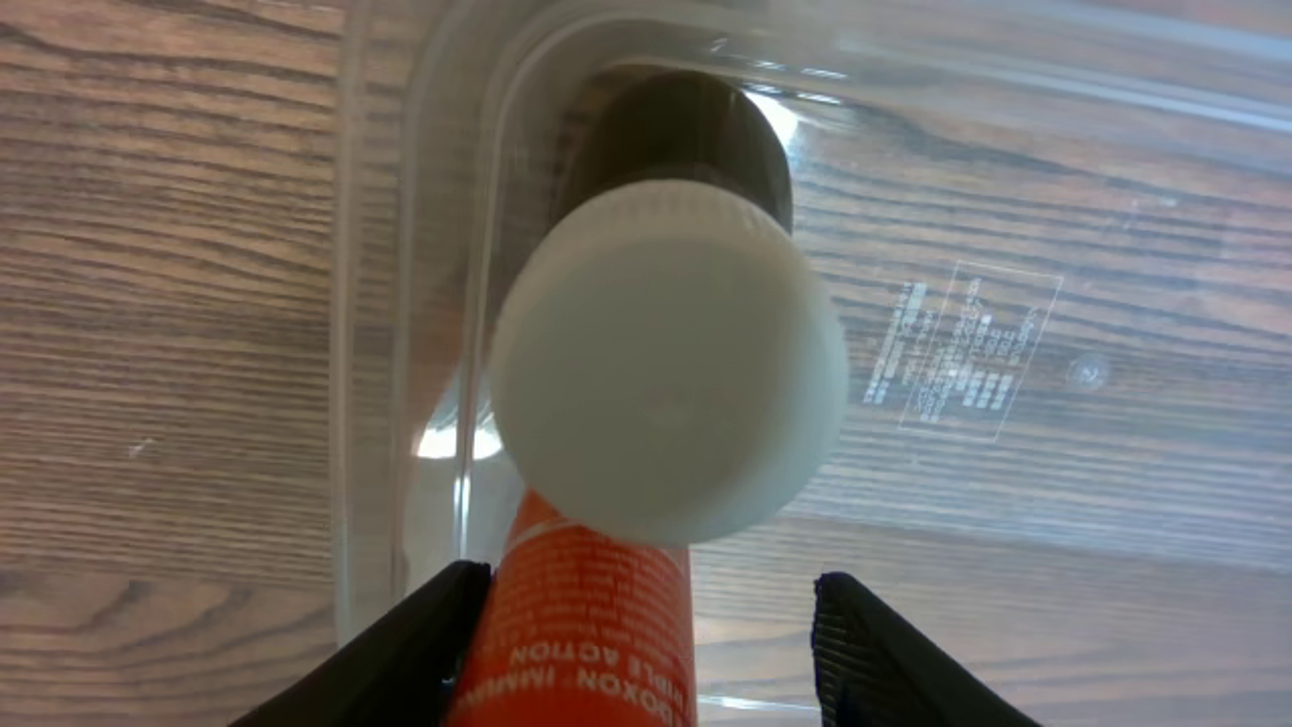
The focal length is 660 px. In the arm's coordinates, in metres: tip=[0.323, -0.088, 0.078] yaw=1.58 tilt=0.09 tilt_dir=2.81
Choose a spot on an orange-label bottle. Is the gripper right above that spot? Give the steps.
Orange-label bottle: at (580, 659)
Spot straight below the gripper: (636, 373)
Error right in the image ≈ -0.007 m
Error up in the image ≈ 0.012 m (as if seen from straight overhead; perspective puts the point's pixel below the landing spot)
Image right, in the arm's axes = (cos(yaw), sin(yaw)) = (cos(1.58), sin(1.58)) = (-0.009, 1.000)
Image up, in the arm's axes = (-sin(yaw), cos(yaw)) = (-1.000, -0.009)
Move = error right * image right + error up * image up = -0.007 * (-0.009, 1.000) + 0.012 * (-1.000, -0.009) = (-0.012, -0.007) m
Target = tip + move = (0.323, -0.088) + (-0.012, -0.007) = (0.311, -0.095) m
Distance to move = sqrt((-0.012)^2 + (-0.007)^2) = 0.014 m
Lined up (within 0.02 m)? 0.014 < 0.02, so yes
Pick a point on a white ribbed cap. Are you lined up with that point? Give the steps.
White ribbed cap: at (671, 362)
Spot straight below the gripper: (636, 373)
Error right in the image ≈ 0.001 m
Error up in the image ≈ 0.047 m
Image right, in the arm's axes = (cos(yaw), sin(yaw)) = (cos(1.58), sin(1.58)) = (-0.009, 1.000)
Image up, in the arm's axes = (-sin(yaw), cos(yaw)) = (-1.000, -0.009)
Move = error right * image right + error up * image up = 0.001 * (-0.009, 1.000) + 0.047 * (-1.000, -0.009) = (-0.047, 0.001) m
Target = tip + move = (0.323, -0.088) + (-0.047, 0.001) = (0.276, -0.087) m
Distance to move = sqrt((-0.047)^2 + 0.001^2) = 0.047 m
Lined up (within 0.02 m)? 0.047 >= 0.02, so no
